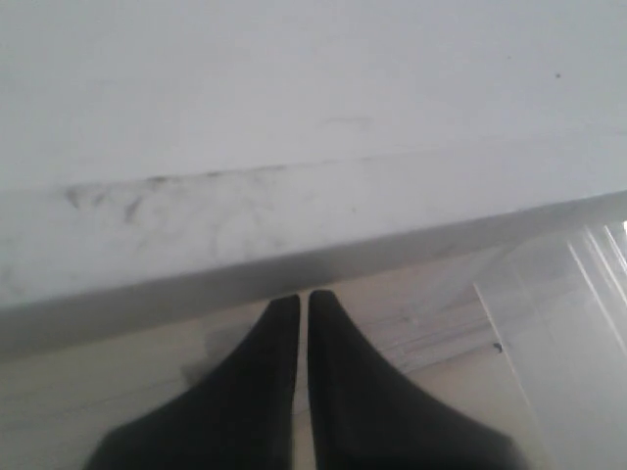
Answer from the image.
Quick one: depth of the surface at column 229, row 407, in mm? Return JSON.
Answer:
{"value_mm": 65}
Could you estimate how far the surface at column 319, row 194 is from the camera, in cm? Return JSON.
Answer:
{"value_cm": 6.7}
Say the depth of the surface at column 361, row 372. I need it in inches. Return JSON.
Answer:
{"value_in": 3.1}
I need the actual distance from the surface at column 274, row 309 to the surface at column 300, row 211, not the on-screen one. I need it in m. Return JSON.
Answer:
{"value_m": 0.044}
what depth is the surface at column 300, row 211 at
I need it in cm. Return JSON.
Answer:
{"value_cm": 6.4}
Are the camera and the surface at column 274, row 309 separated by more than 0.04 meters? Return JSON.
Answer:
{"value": true}
